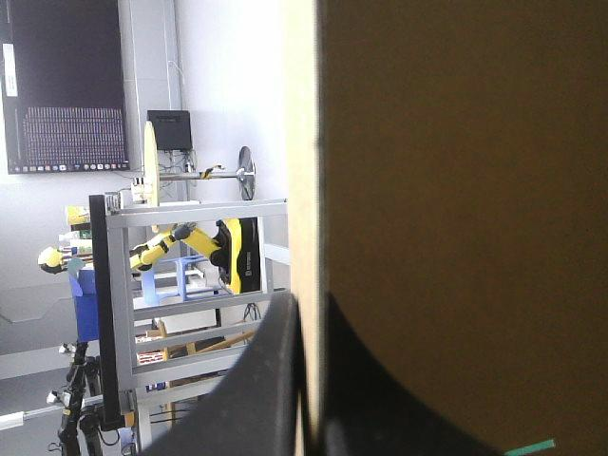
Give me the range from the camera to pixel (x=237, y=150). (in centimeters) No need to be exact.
372 centimeters
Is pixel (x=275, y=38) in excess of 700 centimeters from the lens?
nope
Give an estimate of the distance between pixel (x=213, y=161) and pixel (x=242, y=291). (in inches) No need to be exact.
61 inches
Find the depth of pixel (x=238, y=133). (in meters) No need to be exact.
3.63 meters
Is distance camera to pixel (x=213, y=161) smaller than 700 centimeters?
yep
